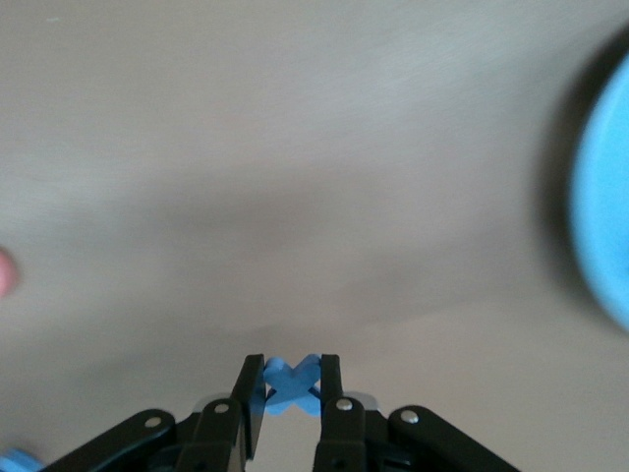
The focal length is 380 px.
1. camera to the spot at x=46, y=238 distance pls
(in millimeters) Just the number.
209
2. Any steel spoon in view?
no
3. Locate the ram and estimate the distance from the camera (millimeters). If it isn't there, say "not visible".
not visible
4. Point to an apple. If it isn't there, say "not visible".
not visible
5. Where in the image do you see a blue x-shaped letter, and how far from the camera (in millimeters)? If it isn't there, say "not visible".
x=291, y=383, 151 mm
